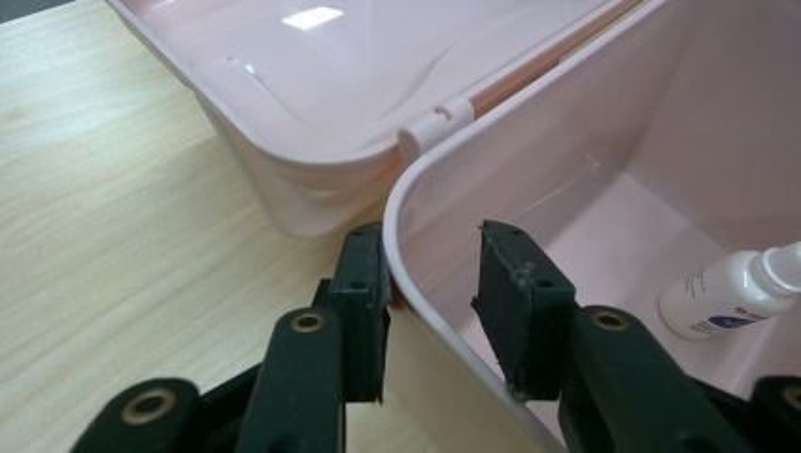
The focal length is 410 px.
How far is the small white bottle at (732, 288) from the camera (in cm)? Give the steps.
Real span ~ 3.0 cm
Edge pixels: (723, 258), (744, 323)
Span in the image = sqrt((744 - 723)**2 + (323 - 258)**2) = 68 px
Distance = focal length * real span / span in the image = 410 * 3.0 / 68 = 18.1 cm
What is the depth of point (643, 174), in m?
0.262
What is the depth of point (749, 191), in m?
0.220
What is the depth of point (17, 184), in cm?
21.8
